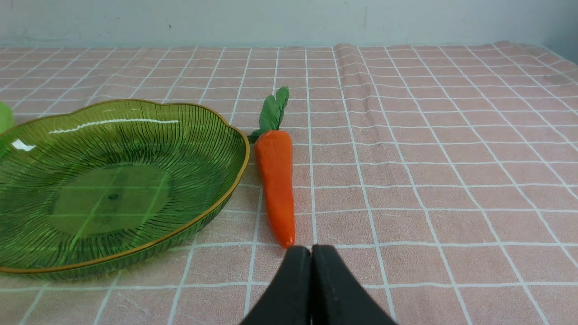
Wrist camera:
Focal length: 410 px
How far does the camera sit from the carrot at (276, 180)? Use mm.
roughly 349mm
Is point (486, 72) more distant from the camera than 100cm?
no
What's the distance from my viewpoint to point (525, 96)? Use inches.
roughly 21.3in
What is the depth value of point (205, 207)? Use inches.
roughly 13.7in
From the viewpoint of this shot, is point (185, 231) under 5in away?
no
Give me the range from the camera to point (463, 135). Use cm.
roughly 46.3cm
